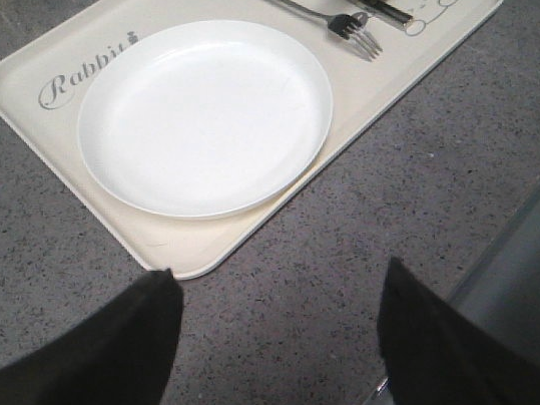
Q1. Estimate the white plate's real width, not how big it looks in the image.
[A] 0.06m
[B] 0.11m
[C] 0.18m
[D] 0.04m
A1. C

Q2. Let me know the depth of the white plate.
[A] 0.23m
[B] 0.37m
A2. B

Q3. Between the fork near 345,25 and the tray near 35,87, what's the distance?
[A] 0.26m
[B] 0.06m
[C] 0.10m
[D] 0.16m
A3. A

